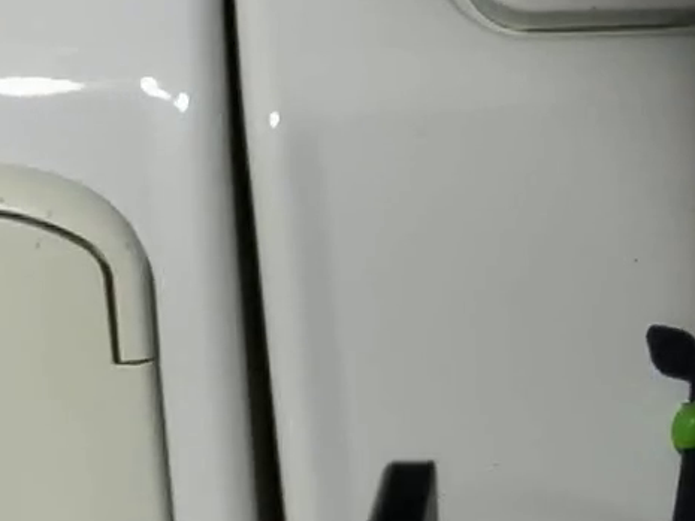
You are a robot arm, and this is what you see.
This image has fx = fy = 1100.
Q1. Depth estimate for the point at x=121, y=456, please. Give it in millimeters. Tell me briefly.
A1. Along the camera's viewing axis, the point at x=121, y=456 is 404 mm out.

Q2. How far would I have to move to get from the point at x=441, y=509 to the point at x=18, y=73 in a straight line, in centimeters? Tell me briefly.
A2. Between the point at x=441, y=509 and the point at x=18, y=73, the distance is 21 cm.

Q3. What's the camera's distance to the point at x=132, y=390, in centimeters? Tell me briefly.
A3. The distance between the lens and the point at x=132, y=390 is 40 cm.

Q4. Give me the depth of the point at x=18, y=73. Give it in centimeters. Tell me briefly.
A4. The camera sees the point at x=18, y=73 at a depth of 39 cm.

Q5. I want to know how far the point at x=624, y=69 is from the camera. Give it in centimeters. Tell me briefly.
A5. The distance between the lens and the point at x=624, y=69 is 40 cm.

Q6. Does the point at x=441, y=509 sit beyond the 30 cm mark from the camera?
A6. yes

